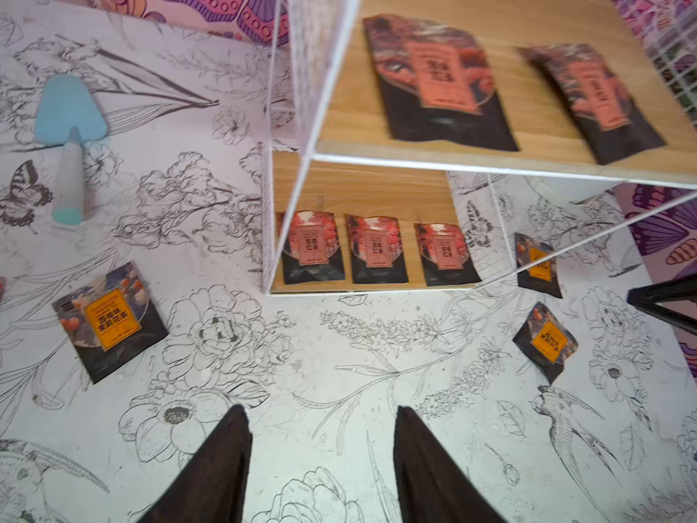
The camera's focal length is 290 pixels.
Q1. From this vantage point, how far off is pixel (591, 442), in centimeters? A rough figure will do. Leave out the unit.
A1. 43

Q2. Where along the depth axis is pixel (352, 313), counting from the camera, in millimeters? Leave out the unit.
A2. 377

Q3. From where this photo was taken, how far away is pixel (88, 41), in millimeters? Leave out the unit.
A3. 381

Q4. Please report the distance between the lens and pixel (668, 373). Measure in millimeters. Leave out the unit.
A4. 517

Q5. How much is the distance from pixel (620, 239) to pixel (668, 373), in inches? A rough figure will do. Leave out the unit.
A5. 9

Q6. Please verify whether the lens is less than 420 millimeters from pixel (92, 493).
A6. Yes.

